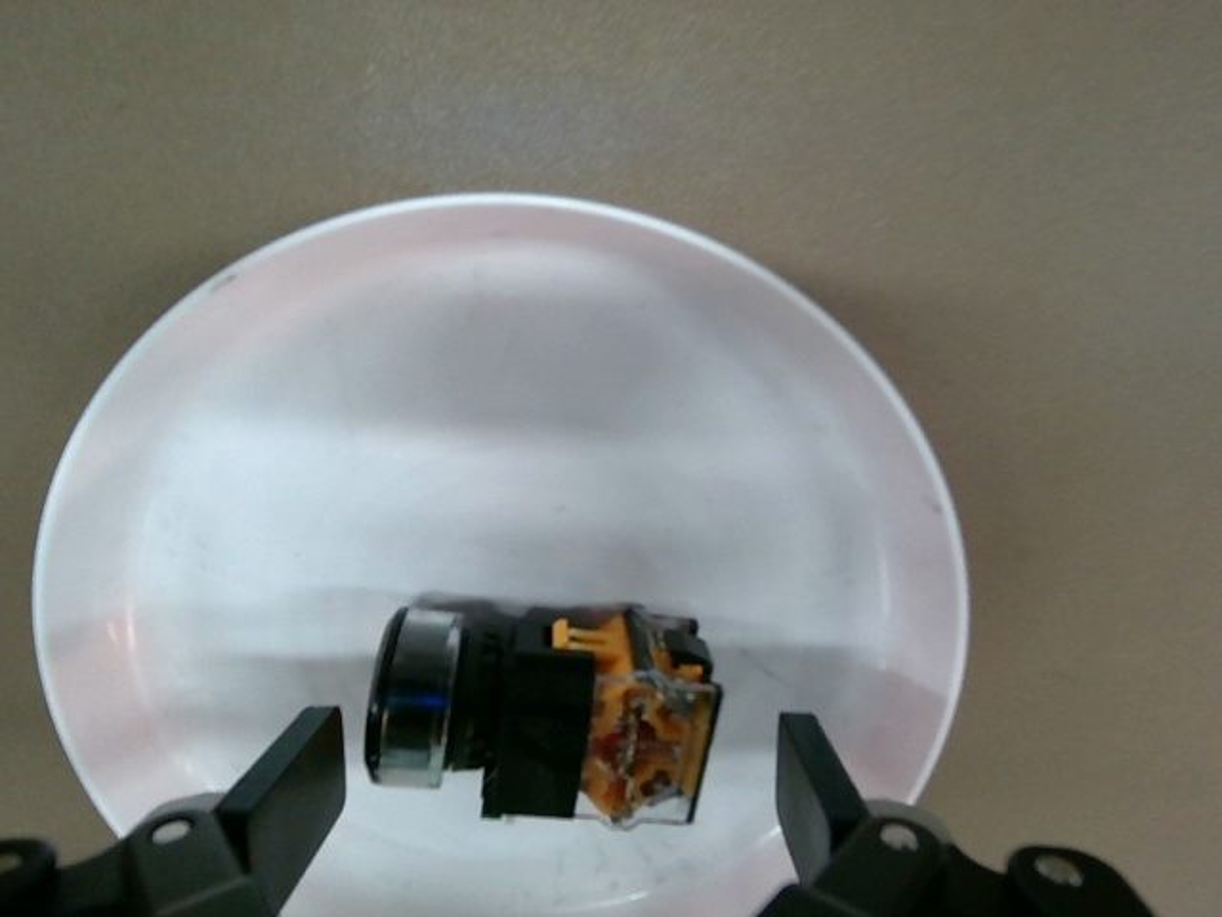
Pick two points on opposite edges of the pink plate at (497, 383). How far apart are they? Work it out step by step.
Real span ≈ 17.6 cm
Opposite edges: (37, 555), (963, 555)
Span in the image = 963 - 37 = 926 px
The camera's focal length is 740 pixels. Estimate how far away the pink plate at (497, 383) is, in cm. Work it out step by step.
Depth = focal length × real span / span in the image = 740 × 17.6 / 926 = 14.1 cm
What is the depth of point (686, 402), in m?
0.150
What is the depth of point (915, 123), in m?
0.141
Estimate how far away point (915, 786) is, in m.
0.159
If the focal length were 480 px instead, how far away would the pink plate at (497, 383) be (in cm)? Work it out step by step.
Depth = focal length × real span / span in the image = 480 × 17.6 / 926 = 9.1 cm
